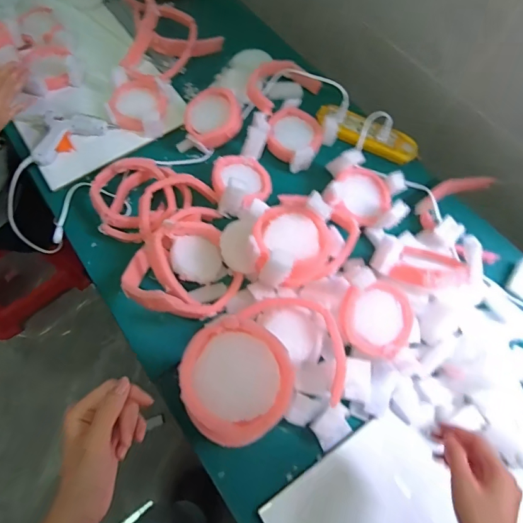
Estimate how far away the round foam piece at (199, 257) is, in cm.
63.1
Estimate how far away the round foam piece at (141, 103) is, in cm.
78.4
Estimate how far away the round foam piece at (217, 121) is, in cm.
74.0
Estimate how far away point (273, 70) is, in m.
0.763
